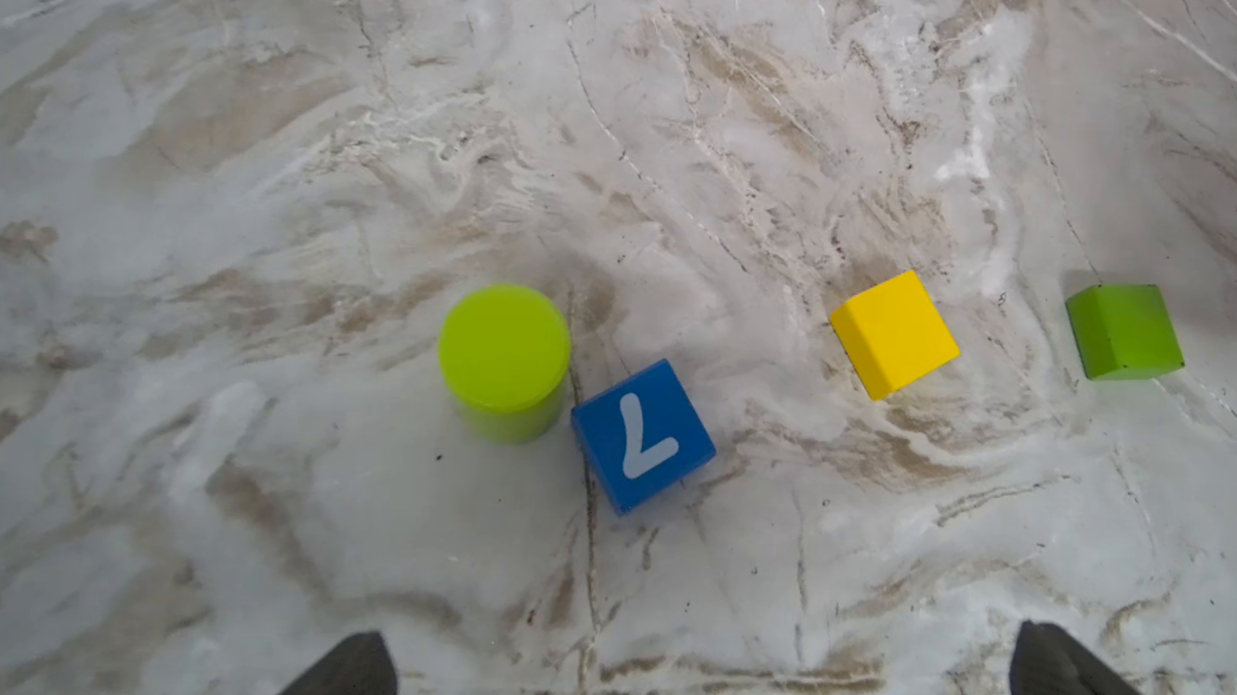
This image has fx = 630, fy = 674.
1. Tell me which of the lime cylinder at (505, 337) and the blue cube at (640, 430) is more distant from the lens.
the blue cube
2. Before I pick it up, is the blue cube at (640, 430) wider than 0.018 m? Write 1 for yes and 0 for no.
1
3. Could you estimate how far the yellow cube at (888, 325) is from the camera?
0.200 m
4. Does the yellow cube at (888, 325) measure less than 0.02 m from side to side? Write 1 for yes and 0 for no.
0
